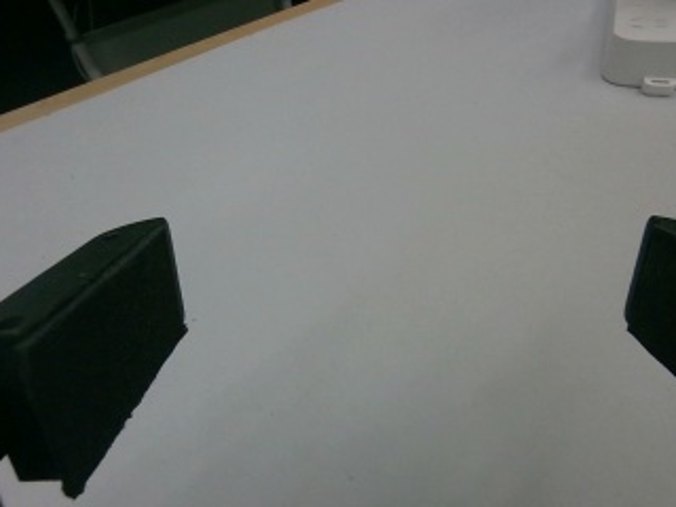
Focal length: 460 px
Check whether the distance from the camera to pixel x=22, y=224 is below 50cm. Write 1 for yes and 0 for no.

1

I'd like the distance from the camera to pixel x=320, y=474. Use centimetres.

15.5cm

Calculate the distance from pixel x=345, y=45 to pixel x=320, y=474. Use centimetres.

39.7cm

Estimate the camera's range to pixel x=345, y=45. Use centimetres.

44.1cm

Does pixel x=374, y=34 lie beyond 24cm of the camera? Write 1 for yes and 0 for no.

1

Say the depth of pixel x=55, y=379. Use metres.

0.063m

